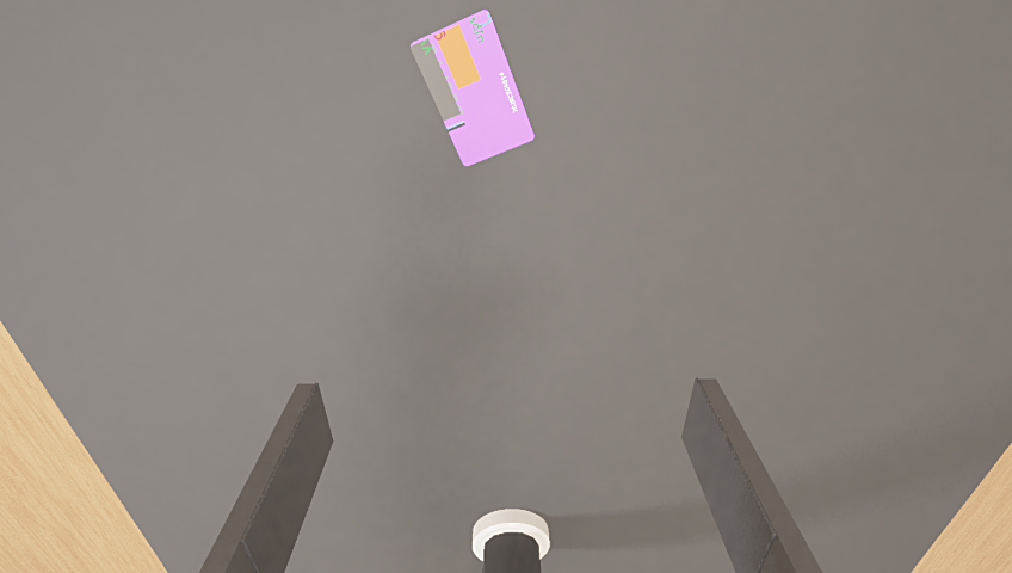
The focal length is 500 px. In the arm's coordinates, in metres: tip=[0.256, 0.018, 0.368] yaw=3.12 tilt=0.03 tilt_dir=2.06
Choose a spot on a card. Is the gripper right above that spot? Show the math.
Card: at (473, 87)
Spot straight below the gripper: (497, 114)
Gap right in the picture: about -0.016 m
Gap up in the picture: about 0.017 m
Picture right, in the arm's axes = (cos(yaw), sin(yaw)) = (cos(3.12), sin(3.12)) = (-1.000, 0.022)
Picture up, in the arm's axes = (-sin(yaw), cos(yaw)) = (-0.022, -1.000)
Move = gap right * picture right + gap up * picture up = -0.016 * (-1.000, 0.022) + 0.017 * (-0.022, -1.000) = (0.016, -0.017) m
Goal = tip + move = (0.256, 0.018) + (0.016, -0.017) = (0.272, 0.001) m
Length of the move = sqrt(0.016^2 + (-0.017)^2) = 0.023 m
Lined up (within 0.02 m)? 0.023 >= 0.02, so no
